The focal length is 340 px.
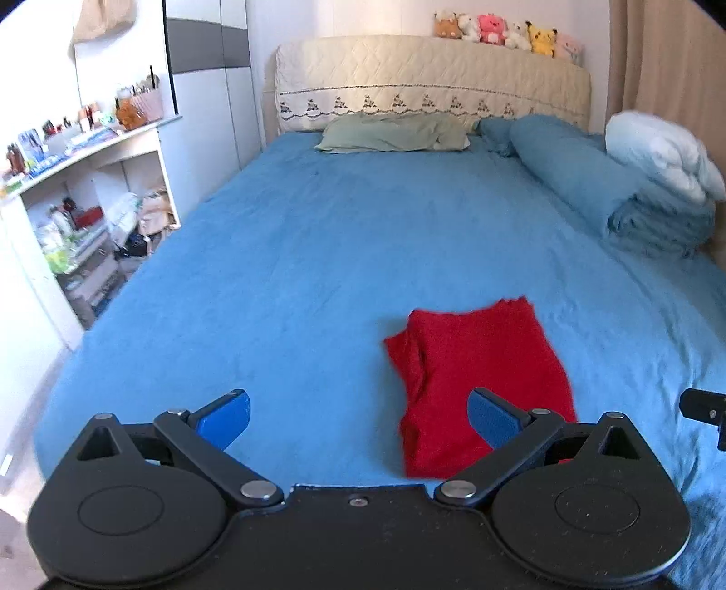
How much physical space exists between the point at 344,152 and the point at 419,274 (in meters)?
0.914

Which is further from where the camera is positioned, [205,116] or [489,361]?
[205,116]

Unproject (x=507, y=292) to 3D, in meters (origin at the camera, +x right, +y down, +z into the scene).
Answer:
(0.259, -0.038, 0.554)

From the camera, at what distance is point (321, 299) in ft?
1.810

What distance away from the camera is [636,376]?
38.8 cm

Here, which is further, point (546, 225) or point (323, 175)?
point (323, 175)

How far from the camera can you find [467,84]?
1406 millimetres

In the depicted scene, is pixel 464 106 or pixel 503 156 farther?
pixel 464 106

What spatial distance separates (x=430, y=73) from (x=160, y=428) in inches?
74.35

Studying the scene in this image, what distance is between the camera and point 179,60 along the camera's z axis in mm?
833

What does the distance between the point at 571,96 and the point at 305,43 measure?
59.18 inches

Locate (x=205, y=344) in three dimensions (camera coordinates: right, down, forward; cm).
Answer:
(-23.8, 4.5, 47.4)

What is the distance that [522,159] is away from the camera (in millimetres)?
1139

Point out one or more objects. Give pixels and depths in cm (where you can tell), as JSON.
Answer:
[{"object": "cluttered white shelf", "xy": [91, 150]}, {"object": "bed", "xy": [317, 253], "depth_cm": 66.6}, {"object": "folded blue blanket", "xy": [657, 226]}, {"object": "green pillow", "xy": [394, 132], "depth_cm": 130.1}, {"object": "red garment", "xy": [480, 368], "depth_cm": 42.7}, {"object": "headboard", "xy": [431, 81], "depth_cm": 142.2}]

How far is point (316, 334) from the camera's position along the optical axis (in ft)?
1.603

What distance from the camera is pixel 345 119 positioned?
1379mm

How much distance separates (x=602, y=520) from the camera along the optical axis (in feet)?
0.138

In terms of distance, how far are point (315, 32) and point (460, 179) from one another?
129.1 centimetres
